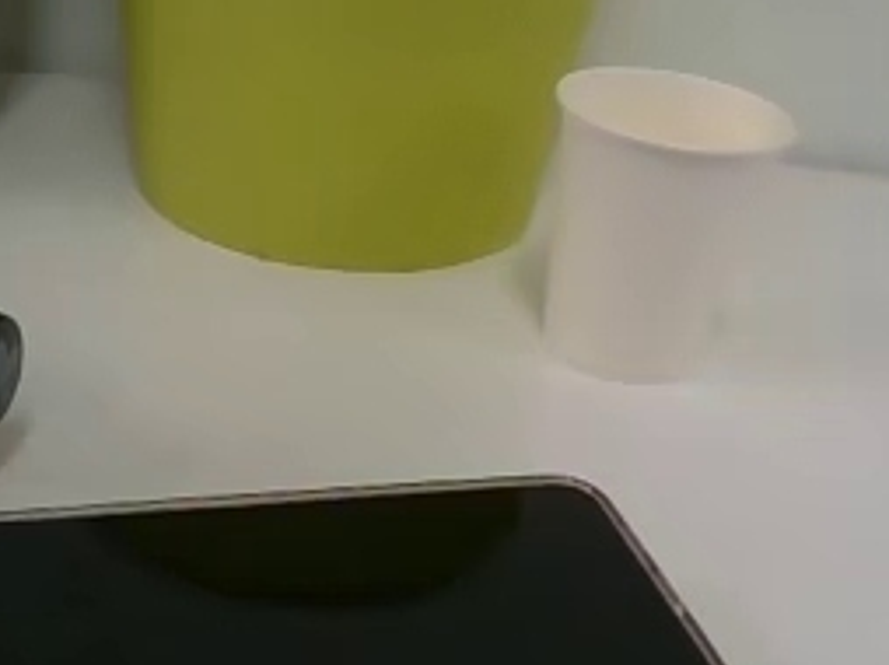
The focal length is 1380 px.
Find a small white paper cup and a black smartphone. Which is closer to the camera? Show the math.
Small white paper cup: at (666, 218), depth ~ 40.0 cm
Black smartphone: at (278, 649), depth ~ 25.8 cm
Depths: 25.8 < 40.0
Closer to the camera: black smartphone
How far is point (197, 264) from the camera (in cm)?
48.0
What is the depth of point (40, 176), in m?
0.53
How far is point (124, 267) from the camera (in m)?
0.47
